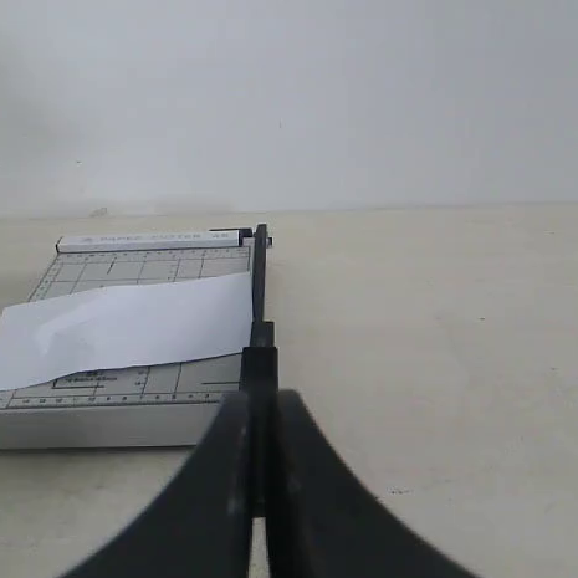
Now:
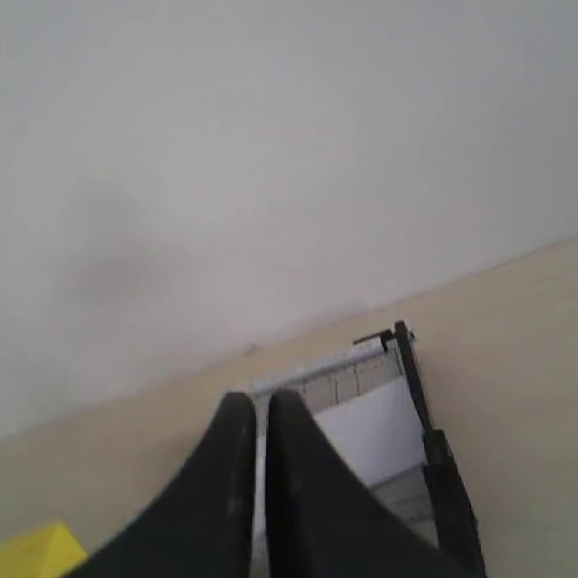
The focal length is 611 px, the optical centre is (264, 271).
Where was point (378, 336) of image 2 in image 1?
[237, 230]
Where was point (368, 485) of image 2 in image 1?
[183, 358]
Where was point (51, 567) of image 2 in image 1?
out of view
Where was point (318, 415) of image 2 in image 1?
[152, 285]
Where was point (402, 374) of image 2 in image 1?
[248, 270]
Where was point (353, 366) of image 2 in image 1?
[203, 250]
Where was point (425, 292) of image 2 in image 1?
[295, 211]
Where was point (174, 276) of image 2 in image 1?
[37, 101]
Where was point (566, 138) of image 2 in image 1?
[476, 102]
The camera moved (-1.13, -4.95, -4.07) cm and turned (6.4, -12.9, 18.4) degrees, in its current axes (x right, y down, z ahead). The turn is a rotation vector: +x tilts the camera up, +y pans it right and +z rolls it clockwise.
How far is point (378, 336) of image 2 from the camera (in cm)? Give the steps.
Same point in image 1: (237, 230)
Lens distortion: small
Without the rotation = (237, 230) rotated by (-6.4, 12.9, -18.4) degrees = (373, 286)
Disparity in y = 286 − 336 = -50 px
Pixels from centre = 286 − 271 = 15 px
Depth = (focal length × move down − pixels from centre × move ahead) / disparity = (611 × (-4.95) − 15 × (-4.07)) / (-50) = (-3024.45 − (-61.05)) / (-50) = -2963.4 / (-50) = 59.3 cm
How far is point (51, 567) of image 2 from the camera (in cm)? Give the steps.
Same point in image 1: out of view, so can't triangulate
Estimated depth ≈ 48.5 cm
